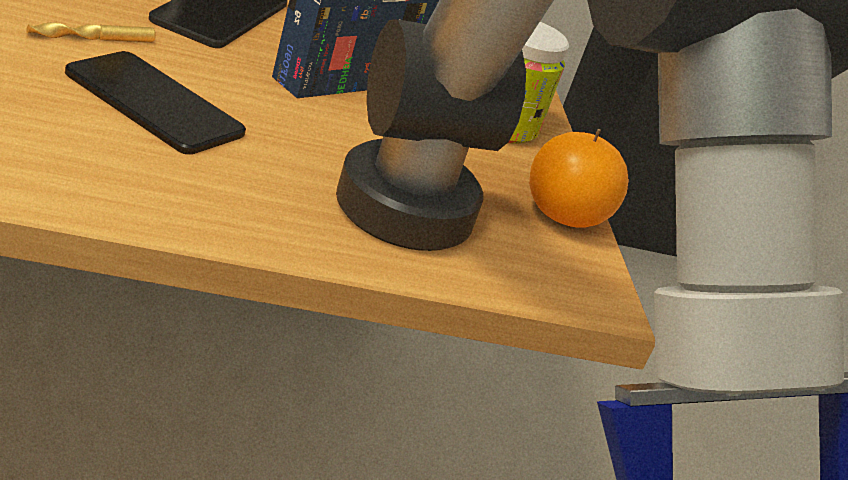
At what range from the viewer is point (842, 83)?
3.658 metres

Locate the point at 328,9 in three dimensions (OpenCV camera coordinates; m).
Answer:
(-0.079, -0.190, 0.905)

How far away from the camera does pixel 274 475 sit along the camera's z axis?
4.884 feet

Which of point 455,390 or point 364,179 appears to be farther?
point 455,390

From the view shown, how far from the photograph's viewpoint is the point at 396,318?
75.7 centimetres

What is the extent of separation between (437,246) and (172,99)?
247 millimetres

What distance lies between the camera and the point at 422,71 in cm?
73.0

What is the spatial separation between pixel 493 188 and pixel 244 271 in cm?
26.1

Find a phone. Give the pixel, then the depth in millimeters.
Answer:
(156,102), 851 millimeters

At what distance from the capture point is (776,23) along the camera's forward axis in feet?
1.271

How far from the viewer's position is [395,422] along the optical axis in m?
1.646

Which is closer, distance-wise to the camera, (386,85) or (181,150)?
(386,85)

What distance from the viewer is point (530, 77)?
945mm

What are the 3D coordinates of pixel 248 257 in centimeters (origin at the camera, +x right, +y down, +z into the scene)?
(-11.7, 1.2, 72.9)

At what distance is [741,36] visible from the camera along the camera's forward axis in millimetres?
389

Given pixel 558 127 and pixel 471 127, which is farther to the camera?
pixel 558 127

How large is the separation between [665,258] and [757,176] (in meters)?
1.953

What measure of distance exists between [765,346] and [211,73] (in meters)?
0.649
